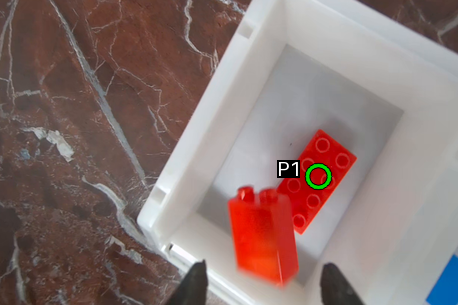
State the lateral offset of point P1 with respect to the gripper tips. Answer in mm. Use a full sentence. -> The lateral move that lines the hand up with point P1 is 41 millimeters to the right.
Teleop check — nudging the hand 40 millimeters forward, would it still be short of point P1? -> yes
